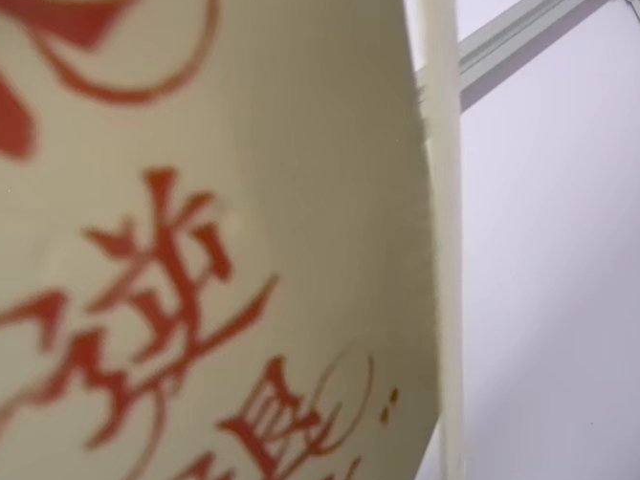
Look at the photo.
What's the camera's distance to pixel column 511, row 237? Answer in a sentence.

The camera is separated from pixel column 511, row 237 by 50.3 cm.

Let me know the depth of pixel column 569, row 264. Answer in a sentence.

Pixel column 569, row 264 has a depth from the camera of 52.3 cm.

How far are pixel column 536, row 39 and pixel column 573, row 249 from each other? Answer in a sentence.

As the crow flies, pixel column 536, row 39 to pixel column 573, row 249 is 17.5 cm.

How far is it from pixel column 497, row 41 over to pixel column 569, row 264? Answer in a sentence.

The real-world distance between pixel column 497, row 41 and pixel column 569, row 264 is approximately 18.7 cm.

